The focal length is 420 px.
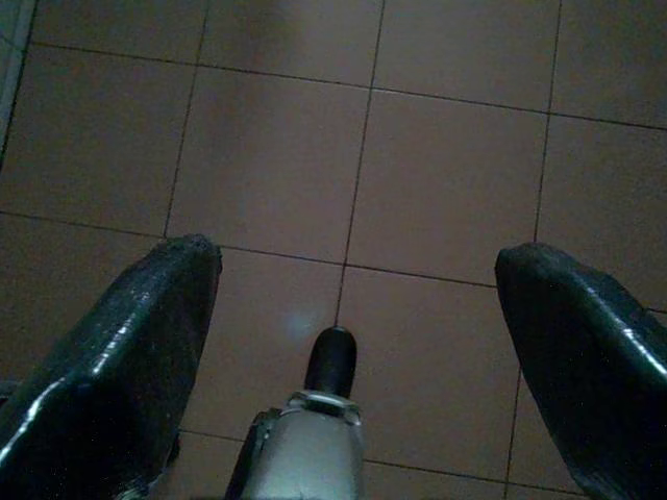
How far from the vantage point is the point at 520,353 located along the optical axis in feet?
0.297

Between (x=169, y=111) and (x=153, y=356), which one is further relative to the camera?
(x=169, y=111)

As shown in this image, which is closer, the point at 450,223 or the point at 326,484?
the point at 326,484

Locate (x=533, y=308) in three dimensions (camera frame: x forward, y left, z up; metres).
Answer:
(0.082, -0.039, -0.012)

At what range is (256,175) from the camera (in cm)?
68.4

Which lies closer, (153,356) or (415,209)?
(153,356)

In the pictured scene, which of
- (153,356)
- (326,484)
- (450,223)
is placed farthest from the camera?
(450,223)

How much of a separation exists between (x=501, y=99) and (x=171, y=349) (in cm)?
74.4

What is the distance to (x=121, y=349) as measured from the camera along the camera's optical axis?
6.0cm

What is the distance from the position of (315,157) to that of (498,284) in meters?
0.613

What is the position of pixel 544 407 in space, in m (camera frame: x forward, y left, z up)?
(0.082, -0.041, -0.031)

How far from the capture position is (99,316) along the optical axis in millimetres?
64

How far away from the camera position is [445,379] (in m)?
0.668

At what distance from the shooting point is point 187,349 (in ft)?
0.262

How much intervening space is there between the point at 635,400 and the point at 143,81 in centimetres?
79.3

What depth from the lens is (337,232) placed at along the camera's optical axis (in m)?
0.670

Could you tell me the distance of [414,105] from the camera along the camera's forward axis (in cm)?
69.7

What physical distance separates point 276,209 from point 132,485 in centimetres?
62.2

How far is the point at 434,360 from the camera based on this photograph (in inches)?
26.55

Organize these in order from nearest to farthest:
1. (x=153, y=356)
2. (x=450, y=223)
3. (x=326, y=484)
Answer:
1. (x=153, y=356)
2. (x=326, y=484)
3. (x=450, y=223)

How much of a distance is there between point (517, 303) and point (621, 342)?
0.028 meters

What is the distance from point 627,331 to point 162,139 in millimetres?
734

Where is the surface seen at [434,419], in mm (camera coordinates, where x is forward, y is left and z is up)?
(658, -157, -269)
